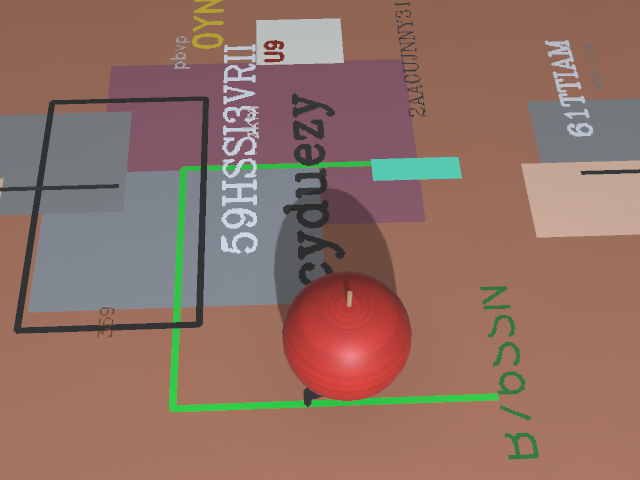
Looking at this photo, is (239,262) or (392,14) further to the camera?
(392,14)

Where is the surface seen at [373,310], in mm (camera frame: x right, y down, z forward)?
(25, 33, 450)

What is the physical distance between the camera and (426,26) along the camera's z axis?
644 mm

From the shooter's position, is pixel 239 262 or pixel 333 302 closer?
pixel 333 302

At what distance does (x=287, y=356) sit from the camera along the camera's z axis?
466 mm

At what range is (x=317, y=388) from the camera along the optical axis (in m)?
0.459

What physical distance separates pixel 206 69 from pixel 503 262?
0.749ft

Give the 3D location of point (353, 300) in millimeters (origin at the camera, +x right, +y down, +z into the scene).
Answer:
(16, 28, 452)

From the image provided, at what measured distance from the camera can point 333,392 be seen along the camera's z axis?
17.96 inches

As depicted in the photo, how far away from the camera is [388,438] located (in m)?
0.475

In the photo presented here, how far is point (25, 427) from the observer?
1.561 feet

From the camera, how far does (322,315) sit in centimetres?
44.9

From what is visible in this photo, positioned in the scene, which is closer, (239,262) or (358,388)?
(358,388)

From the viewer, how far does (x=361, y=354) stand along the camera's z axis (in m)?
0.444

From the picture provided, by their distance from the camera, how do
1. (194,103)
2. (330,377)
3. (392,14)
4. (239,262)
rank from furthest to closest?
(392,14)
(194,103)
(239,262)
(330,377)

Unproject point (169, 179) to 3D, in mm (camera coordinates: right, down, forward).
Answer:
(-88, -36, 566)

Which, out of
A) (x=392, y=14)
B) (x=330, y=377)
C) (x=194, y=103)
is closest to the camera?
(x=330, y=377)

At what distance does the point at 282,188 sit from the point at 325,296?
125 millimetres

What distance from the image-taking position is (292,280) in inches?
20.75

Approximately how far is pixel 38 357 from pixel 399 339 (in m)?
0.188

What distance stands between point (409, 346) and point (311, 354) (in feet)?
0.163

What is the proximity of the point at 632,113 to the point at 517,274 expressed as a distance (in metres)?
0.148
